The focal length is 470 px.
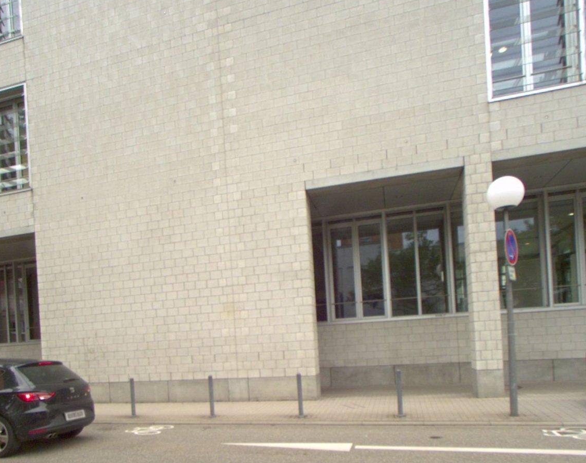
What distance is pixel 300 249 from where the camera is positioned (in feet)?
35.6

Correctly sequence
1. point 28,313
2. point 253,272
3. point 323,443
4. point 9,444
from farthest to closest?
point 28,313, point 253,272, point 323,443, point 9,444

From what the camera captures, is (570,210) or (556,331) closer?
(556,331)

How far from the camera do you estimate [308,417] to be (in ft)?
29.0

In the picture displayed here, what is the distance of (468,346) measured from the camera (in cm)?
1216

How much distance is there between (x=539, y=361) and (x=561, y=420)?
437cm

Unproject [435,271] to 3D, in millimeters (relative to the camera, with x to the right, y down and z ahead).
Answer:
(5845, 1763, 20735)

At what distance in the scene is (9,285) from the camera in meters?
17.3

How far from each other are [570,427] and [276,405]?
5571 mm

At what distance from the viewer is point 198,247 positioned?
451 inches

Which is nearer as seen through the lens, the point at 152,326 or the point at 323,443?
the point at 323,443

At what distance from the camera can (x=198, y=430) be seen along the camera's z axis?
326 inches

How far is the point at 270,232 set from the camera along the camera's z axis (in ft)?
36.3

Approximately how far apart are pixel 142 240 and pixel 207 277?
202 cm

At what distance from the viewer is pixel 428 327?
12465 millimetres

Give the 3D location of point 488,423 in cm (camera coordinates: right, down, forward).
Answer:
(321, 315, 766)

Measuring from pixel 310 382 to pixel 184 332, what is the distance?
3321mm

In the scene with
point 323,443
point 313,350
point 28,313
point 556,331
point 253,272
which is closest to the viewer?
point 323,443

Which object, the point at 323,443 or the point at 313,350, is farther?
the point at 313,350

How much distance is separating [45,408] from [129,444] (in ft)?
5.57

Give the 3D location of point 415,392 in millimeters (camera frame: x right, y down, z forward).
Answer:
(2960, 3861, 11265)

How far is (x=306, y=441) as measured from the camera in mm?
6913

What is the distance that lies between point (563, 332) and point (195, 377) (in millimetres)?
8908
